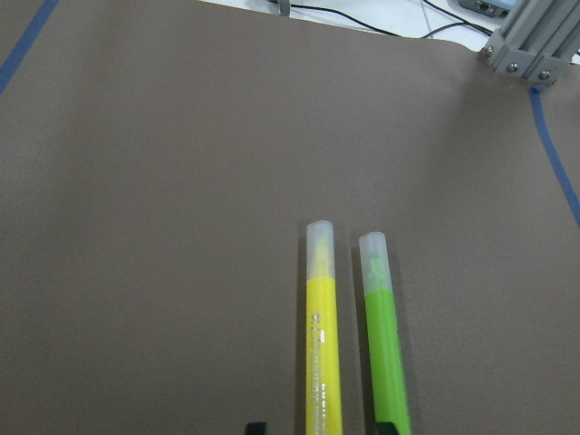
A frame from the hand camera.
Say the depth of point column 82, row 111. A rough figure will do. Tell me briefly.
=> The distance between the lens and point column 82, row 111 is 27 centimetres.
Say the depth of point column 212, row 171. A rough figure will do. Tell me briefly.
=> The distance between the lens and point column 212, row 171 is 26 centimetres.
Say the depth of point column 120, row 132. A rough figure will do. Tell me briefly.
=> The distance between the lens and point column 120, row 132 is 26 centimetres.
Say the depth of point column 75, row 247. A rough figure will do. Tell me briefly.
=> The distance between the lens and point column 75, row 247 is 21 centimetres.
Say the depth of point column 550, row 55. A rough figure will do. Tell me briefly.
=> The distance between the lens and point column 550, row 55 is 36 centimetres.
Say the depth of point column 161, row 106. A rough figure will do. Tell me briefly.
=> The distance between the lens and point column 161, row 106 is 28 centimetres.
